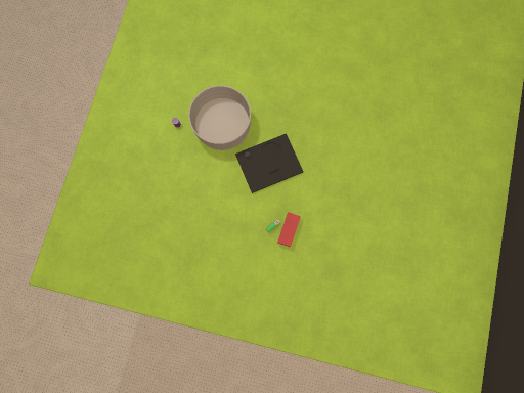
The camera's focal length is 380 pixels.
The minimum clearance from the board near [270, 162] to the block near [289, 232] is 75 mm.
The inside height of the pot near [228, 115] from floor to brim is 55 mm.
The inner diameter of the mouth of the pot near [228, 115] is 137 mm.
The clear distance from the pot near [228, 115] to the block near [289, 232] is 200 mm.
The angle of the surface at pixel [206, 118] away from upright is 90 deg.
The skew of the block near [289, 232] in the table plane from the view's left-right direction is 71 deg.
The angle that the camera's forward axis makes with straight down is 11 deg.
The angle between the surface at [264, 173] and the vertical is 89 deg.
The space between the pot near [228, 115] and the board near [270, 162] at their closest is 16 mm.
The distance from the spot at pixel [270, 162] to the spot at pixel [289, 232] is 176 mm.
